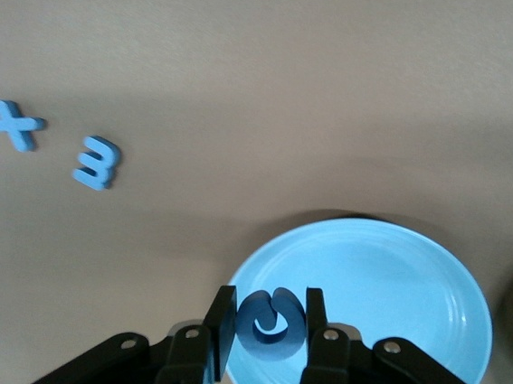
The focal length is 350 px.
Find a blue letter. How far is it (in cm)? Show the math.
Location: (99, 163)
Opposite edges: (79, 156), (113, 169)
Size in the image = √((113 - 79)² + (169 - 156)²) = 36 px
True size ≈ 2.6 cm
Depth = focal length · true size / size in the image = 350 · 2.6 / 36 = 25.3 cm
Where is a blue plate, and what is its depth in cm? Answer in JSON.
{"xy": [391, 283], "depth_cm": 26.0}
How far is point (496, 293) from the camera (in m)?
0.26
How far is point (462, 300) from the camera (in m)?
0.25
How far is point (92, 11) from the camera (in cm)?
23.3
